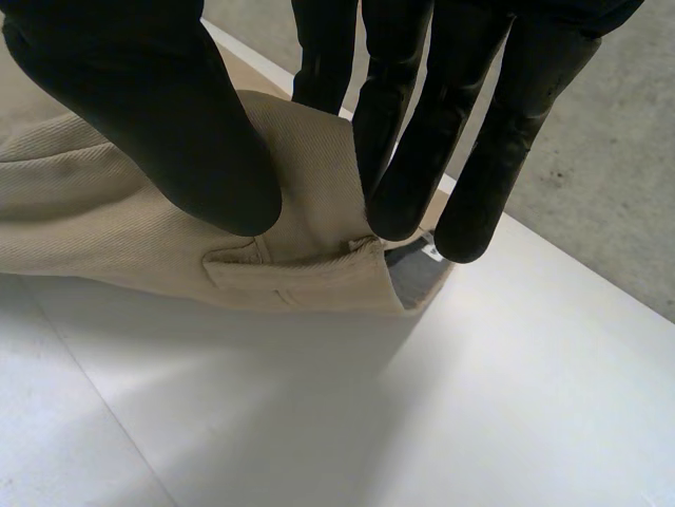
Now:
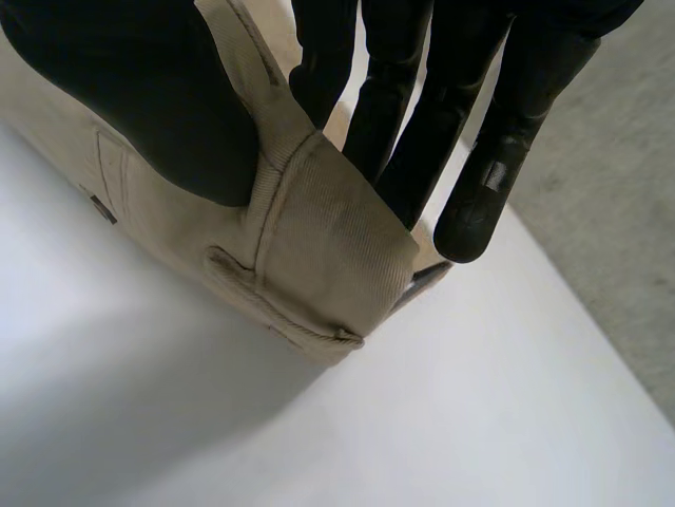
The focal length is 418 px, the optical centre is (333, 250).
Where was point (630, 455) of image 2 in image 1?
out of view
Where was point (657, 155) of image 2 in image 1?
[673, 104]
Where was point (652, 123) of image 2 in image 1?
[649, 71]
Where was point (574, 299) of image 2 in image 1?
[643, 307]
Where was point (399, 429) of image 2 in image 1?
out of view
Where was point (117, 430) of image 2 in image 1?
out of view
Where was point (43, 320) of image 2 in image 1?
out of view
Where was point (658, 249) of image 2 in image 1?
out of view
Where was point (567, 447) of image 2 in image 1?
out of view
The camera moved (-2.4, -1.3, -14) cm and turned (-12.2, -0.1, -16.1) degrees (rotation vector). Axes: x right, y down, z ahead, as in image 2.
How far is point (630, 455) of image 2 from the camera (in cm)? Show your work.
In image 1: out of view, so can't triangulate
Estimated depth ≈ 48.0 cm
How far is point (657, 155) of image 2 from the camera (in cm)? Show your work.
In image 1: (673, 104)
Lens distortion: small
With the camera's turn undone = (673, 104) rotated by (12.2, 0.1, 16.1) degrees = (743, 109)
Shift in x = 743 - 657 = 86 px
Pixels from centre = 743 - 333 = 410 px
Depth = (focal length * move right - pixels from centre * move ahead) / shift = (418 * (-2.4) - 410 * (-14)) / 86 = (-1003.2 - (-5740)) / 86 = 4736.8 / 86 = 55.1 cm
